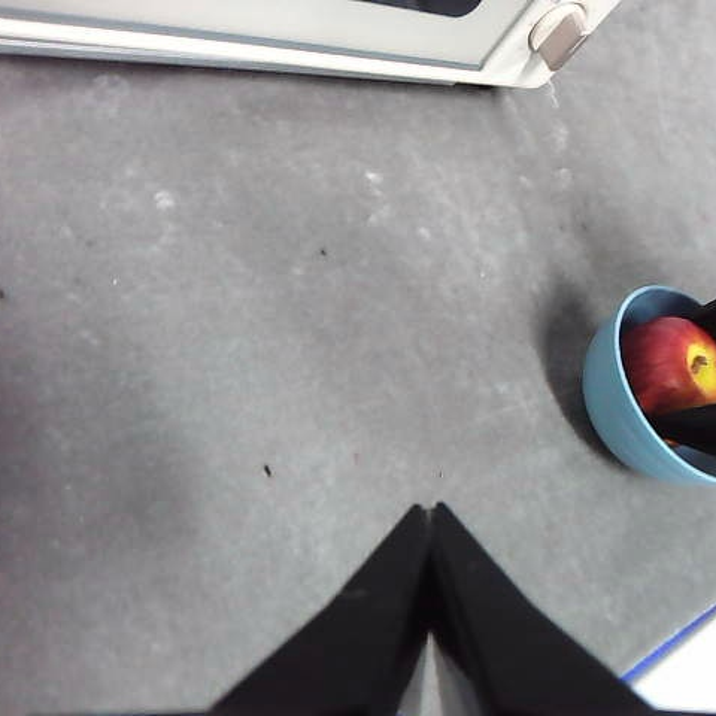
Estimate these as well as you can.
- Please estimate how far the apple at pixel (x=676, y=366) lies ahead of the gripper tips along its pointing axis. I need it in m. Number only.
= 0.24
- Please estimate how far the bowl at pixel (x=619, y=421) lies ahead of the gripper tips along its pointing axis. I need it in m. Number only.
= 0.23
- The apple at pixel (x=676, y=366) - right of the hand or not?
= Yes
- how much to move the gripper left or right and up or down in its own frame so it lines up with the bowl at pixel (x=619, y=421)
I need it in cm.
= right 10 / down 9
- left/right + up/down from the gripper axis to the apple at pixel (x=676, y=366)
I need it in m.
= right 0.13 / down 0.06
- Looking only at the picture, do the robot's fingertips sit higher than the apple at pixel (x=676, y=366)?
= No
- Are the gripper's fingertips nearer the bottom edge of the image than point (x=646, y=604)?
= No
